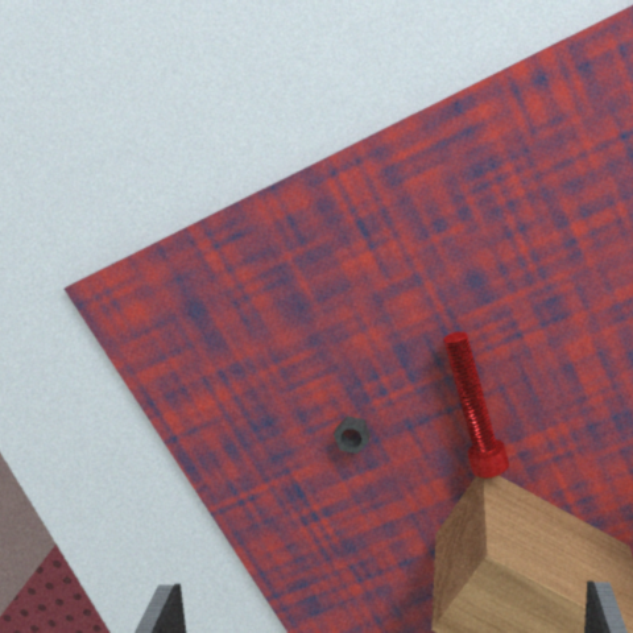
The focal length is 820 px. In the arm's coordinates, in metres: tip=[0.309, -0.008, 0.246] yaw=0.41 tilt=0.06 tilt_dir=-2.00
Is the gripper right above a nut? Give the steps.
Nut: at (347, 442)
Going straight down, the gripper lands at: (418, 350)
Error right in the image ≈ -0.031 m
Error up in the image ≈ -0.040 m
Image right, in the arm's axes = (cos(yaw), sin(yaw)) = (cos(0.41), sin(0.41)) = (0.917, 0.399)
Image up, in the arm's axes = (-sin(yaw), cos(yaw)) = (-0.399, 0.917)
Move = error right * image right + error up * image up = -0.031 * (0.917, 0.399) + (-0.040) * (-0.399, 0.917) = (-0.012, -0.049) m
Goal = tip + move = (0.309, -0.008) + (-0.012, -0.049) = (0.297, -0.057) m
Length of the move = sqrt((-0.012)^2 + (-0.049)^2) = 0.050 m
Lined up (within 0.02 m)? 0.050 >= 0.02, so no
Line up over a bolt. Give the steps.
Bolt: at (475, 409)
Going straight down, the gripper lands at: (418, 350)
Error right in the image ≈ 0.023 m
Error up in the image ≈ -0.021 m
Image right, in the arm's axes = (cos(yaw), sin(yaw)) = (cos(0.41), sin(0.41)) = (0.917, 0.399)
Image up, in the arm's axes = (-sin(yaw), cos(yaw)) = (-0.399, 0.917)
Move = error right * image right + error up * image up = 0.023 * (0.917, 0.399) + (-0.021) * (-0.399, 0.917) = (0.029, -0.010) m
Goal = tip + move = (0.309, -0.008) + (0.029, -0.010) = (0.338, -0.018) m
Length of the move = sqrt(0.029^2 + (-0.010)^2) = 0.031 m
Lined up already (within 0.02 m)? 0.031 >= 0.02, so no
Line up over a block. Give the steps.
Block: at (526, 566)
Going straight down, the gripper lands at: (418, 350)
Error right in the image ≈ 0.041 m
Error up in the image ≈ -0.061 m
Image right, in the arm's axes = (cos(yaw), sin(yaw)) = (cos(0.41), sin(0.41)) = (0.917, 0.399)
Image up, in the arm's axes = (-sin(yaw), cos(yaw)) = (-0.399, 0.917)
Move = error right * image right + error up * image up = 0.041 * (0.917, 0.399) + (-0.061) * (-0.399, 0.917) = (0.062, -0.040) m
Goal = tip + move = (0.309, -0.008) + (0.062, -0.040) = (0.371, -0.048) m
Length of the move = sqrt(0.062^2 + (-0.040)^2) = 0.074 m
Lined up already (within 0.02 m)? 0.074 >= 0.02, so no
